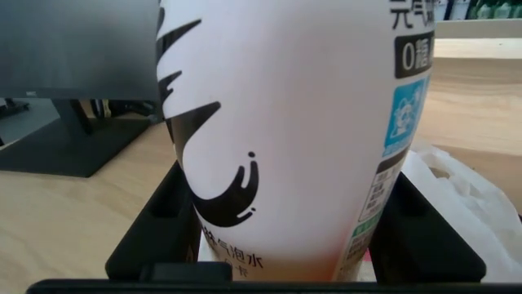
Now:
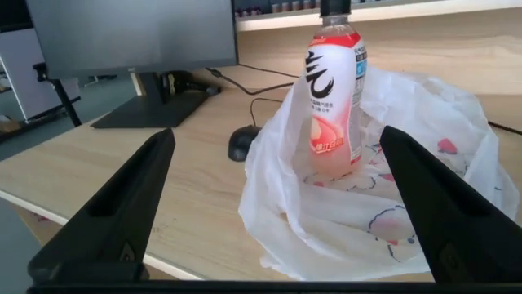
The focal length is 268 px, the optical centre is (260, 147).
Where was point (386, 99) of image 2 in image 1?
hidden
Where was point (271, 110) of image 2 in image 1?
hidden
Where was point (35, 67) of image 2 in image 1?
out of view
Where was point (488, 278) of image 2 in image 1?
on the gripper
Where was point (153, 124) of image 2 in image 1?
[58, 170]
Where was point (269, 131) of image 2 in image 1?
hidden
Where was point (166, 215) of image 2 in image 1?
out of view
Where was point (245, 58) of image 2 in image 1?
hidden
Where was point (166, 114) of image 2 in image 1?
[83, 155]
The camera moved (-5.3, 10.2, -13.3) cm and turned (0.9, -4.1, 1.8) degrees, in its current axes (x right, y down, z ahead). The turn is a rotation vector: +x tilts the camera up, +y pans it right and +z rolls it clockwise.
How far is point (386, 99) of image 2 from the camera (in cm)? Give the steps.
In image 1: hidden, so can't triangulate
Depth by eye ≈ 42.1 cm
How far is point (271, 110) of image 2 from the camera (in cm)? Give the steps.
In image 1: hidden, so can't triangulate
Depth by eye ≈ 57.2 cm
